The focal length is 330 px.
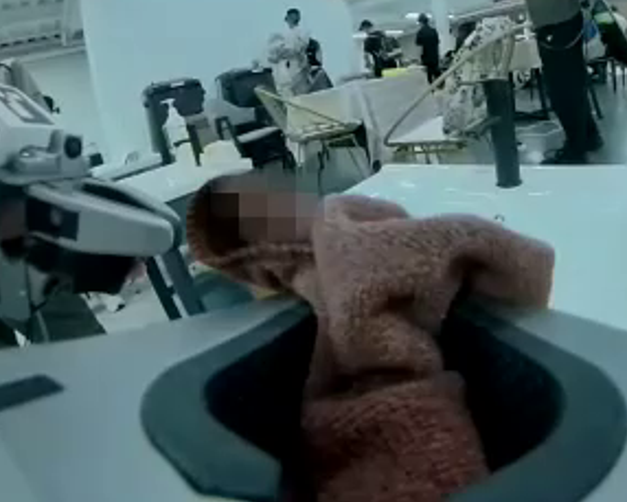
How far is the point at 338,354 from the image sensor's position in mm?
91

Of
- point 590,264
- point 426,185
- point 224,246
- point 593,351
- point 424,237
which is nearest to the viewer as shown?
point 593,351

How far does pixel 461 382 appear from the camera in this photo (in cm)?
8.7

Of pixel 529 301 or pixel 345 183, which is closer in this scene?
pixel 529 301

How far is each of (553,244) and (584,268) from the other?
0.06 m

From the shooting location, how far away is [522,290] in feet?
0.27

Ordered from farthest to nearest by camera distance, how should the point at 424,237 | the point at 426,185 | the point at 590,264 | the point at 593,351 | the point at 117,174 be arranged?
the point at 117,174
the point at 426,185
the point at 590,264
the point at 424,237
the point at 593,351

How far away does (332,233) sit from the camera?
9.0cm

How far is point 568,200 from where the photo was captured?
0.39 meters

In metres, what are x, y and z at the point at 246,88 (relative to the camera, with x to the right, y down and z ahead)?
(-0.752, -1.609, 3.183)

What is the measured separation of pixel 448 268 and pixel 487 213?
438 millimetres

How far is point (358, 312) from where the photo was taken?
8.4 cm

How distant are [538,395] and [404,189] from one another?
1.909ft

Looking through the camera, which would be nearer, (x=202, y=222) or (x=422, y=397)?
(x=422, y=397)

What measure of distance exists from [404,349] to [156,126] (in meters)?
3.31

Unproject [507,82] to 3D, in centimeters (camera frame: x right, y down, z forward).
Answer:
(28.9, -24.1, 39.4)

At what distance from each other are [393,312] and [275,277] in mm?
41

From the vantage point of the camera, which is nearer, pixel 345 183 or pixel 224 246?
pixel 224 246

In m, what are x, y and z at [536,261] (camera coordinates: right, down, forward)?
(0.059, 0.006, 0.080)

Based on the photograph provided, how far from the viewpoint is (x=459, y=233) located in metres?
0.08

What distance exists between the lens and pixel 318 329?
0.308 feet

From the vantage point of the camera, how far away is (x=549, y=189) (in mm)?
427

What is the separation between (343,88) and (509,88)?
4.184ft
